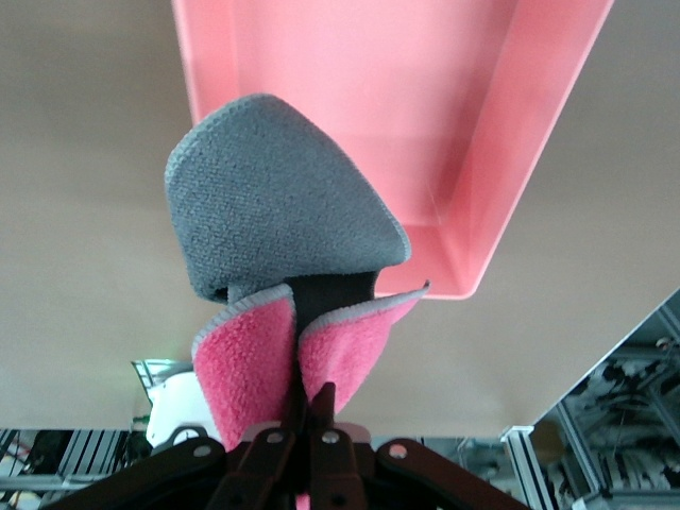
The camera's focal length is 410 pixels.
The camera depth at the bin @ <499, 191> is 13.5 in.
Seen from the camera, the point at <417, 179> lies at a depth of 16.7 in.
Taking depth into account, the bin @ <499, 191> and the cloth @ <278, 276> are 9.4 in apart.
The distance of the point at <482, 194> from the point at <417, 179> is about 3.0 in.
The estimated distance from the point at <22, 140> to the point at <82, 479> is 55.6 in.
The camera depth at the cloth @ <278, 276> is 6.9 in.
